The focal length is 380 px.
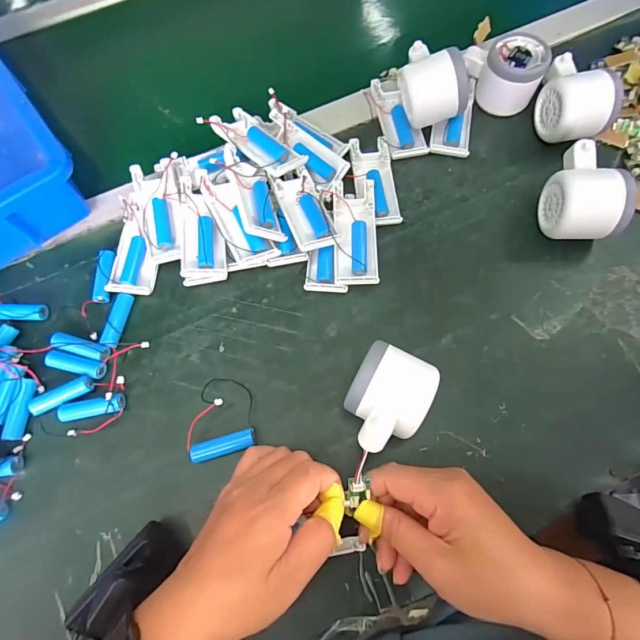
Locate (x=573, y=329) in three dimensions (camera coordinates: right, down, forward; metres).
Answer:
(0.220, 0.008, 0.334)

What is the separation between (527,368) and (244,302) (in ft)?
0.825

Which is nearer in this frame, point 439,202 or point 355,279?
point 355,279

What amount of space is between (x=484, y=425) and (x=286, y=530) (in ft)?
0.583

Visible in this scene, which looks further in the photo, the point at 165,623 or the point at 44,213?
the point at 44,213

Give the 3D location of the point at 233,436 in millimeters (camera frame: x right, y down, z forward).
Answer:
(-68, 91, 302)

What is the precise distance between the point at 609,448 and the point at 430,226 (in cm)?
23.7

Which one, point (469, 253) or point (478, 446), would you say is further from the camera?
point (469, 253)

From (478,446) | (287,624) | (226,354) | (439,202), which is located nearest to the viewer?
(287,624)

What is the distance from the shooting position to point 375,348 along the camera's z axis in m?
0.283

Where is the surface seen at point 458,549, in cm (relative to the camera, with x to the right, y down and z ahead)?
(8.1, 13.3, 22.3)

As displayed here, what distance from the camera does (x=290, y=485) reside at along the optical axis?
0.781ft

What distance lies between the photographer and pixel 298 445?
30.8 centimetres

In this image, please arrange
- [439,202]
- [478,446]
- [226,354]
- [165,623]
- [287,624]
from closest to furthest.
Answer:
[165,623], [287,624], [478,446], [226,354], [439,202]

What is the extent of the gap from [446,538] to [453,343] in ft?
0.513

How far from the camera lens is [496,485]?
293 mm

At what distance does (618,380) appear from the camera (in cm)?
31.7

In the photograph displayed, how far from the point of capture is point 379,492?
10.22 inches

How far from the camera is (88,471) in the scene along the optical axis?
303 millimetres

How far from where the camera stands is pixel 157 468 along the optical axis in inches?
12.16

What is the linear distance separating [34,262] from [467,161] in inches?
17.51

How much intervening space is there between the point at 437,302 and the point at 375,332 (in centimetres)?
6.4

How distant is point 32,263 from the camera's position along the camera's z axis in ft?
1.220
